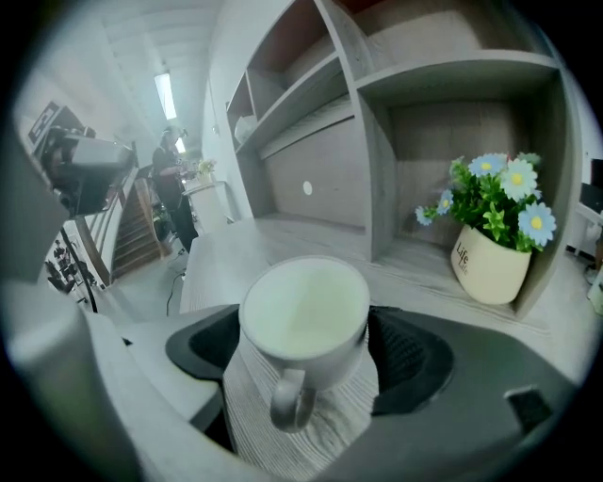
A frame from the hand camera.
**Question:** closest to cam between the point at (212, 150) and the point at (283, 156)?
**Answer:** the point at (283, 156)

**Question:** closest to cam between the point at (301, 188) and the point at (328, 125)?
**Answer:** the point at (328, 125)

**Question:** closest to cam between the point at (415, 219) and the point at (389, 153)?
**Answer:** the point at (389, 153)

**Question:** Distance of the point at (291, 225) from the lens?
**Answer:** about 519 mm

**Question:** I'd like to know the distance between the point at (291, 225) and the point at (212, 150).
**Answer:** about 2342 mm

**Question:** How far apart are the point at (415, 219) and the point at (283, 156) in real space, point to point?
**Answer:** about 522 mm

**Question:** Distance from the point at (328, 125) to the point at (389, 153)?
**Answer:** about 205 mm

